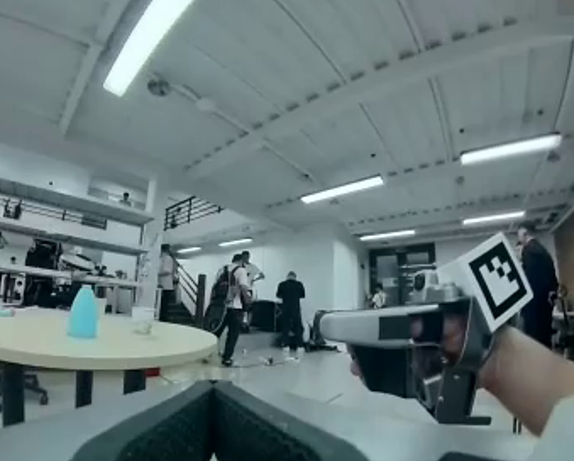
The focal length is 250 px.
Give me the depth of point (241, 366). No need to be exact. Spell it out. Three hundred twenty-eight centimetres
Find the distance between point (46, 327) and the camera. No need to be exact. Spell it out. Forty-seven centimetres
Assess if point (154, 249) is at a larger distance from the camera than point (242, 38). Yes
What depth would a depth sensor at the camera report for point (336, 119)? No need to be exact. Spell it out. Two hundred ninety-two centimetres
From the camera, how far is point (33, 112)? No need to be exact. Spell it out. One hundred ninety-seven centimetres
